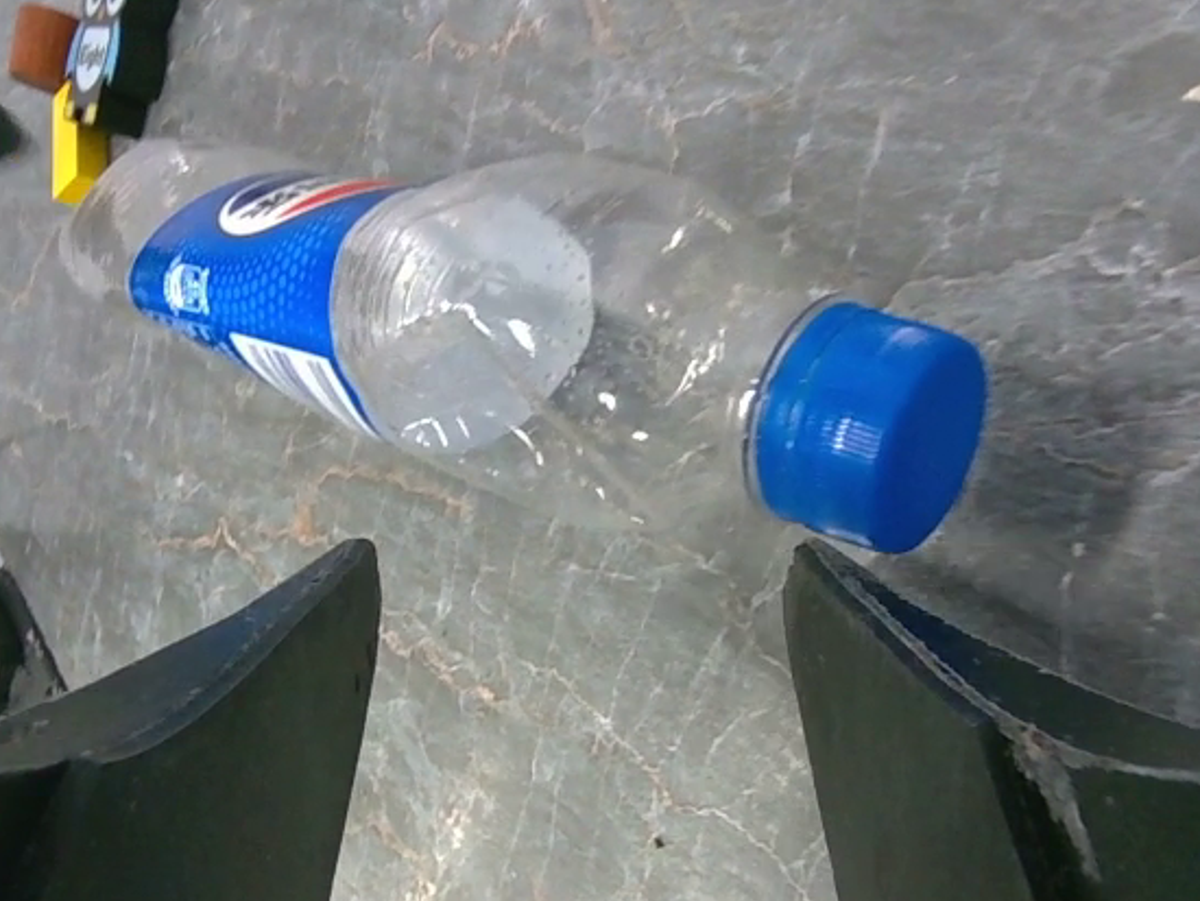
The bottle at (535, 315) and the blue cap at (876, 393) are 4.7 cm apart.
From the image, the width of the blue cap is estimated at 2.7 cm.
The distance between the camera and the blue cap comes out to 10.9 cm.
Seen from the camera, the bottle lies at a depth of 13.0 cm.
